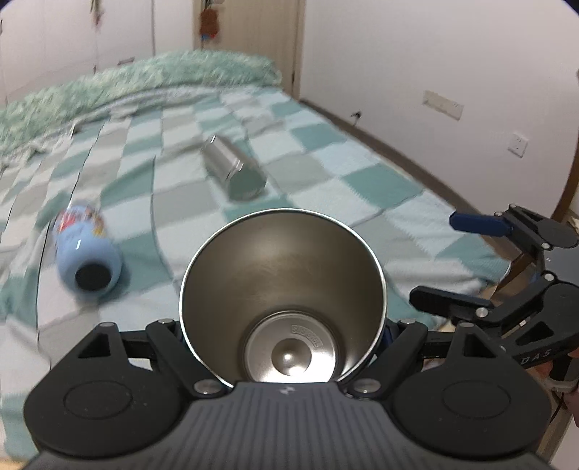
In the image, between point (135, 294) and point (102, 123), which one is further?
point (102, 123)

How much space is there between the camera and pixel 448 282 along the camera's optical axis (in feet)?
0.895

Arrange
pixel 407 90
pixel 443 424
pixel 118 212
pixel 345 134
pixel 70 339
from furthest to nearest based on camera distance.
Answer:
1. pixel 407 90
2. pixel 345 134
3. pixel 118 212
4. pixel 70 339
5. pixel 443 424

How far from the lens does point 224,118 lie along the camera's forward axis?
62.4 centimetres

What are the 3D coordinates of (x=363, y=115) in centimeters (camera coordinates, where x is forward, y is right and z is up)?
(165.6, 50.2, 85.1)

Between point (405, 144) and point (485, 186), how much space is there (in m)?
0.558

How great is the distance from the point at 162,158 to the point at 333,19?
73.81 inches

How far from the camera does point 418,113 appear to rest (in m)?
1.261

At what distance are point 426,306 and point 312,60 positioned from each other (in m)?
2.311

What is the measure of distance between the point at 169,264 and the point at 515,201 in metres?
1.338

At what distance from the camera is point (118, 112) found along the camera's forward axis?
657 mm

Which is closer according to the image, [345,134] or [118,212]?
[118,212]

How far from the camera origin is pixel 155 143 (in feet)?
1.776

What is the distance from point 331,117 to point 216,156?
1.840 meters

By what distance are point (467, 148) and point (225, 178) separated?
4.077 ft

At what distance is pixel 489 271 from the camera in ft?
0.921

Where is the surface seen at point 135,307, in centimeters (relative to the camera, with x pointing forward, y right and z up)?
(24.6, -16.2, -7.0)

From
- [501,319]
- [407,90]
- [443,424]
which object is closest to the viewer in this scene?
[443,424]

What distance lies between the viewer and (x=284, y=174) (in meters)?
0.442

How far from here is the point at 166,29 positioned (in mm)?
1319

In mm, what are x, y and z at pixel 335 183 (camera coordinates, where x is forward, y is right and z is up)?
(418, 72, 90)

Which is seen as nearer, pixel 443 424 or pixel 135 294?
pixel 443 424

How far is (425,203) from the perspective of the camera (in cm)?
37.9
